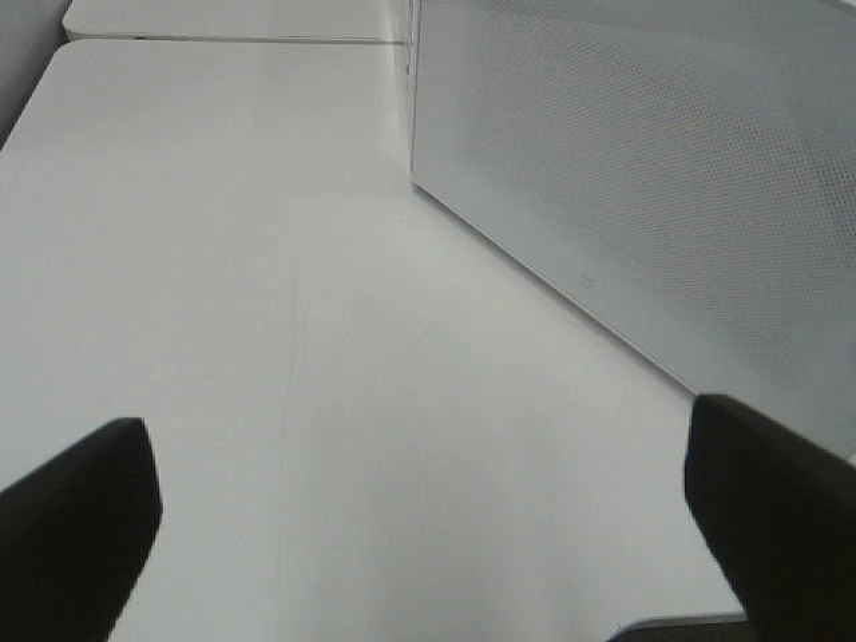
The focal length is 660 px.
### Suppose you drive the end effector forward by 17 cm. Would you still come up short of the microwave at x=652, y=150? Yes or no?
yes

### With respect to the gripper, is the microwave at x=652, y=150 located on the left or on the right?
right

